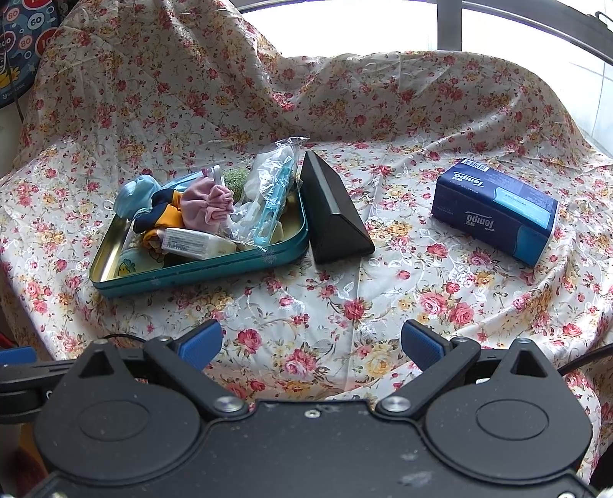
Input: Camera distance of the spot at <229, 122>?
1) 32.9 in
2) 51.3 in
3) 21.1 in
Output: 3) 21.1 in
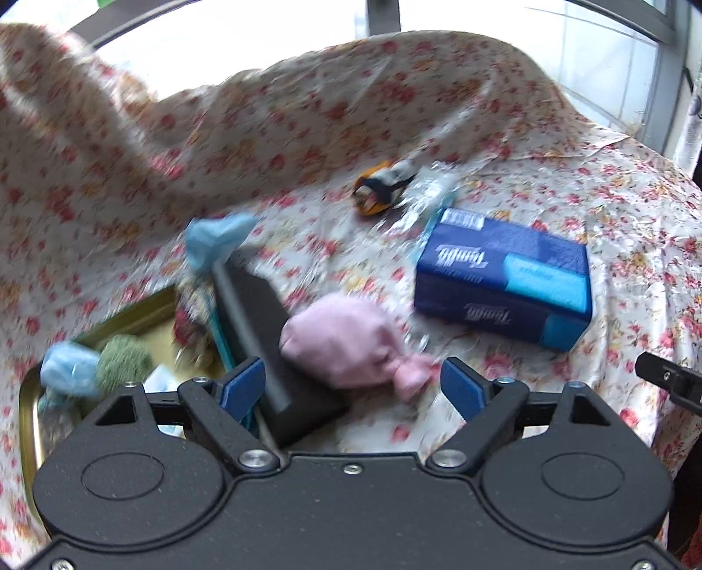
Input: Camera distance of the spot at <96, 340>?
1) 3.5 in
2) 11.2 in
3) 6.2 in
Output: 2) 11.2 in
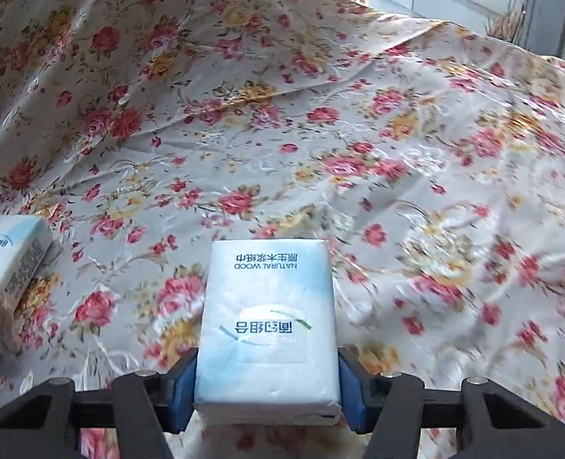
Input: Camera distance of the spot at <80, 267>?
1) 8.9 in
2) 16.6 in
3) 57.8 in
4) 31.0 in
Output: 1) 8.9 in
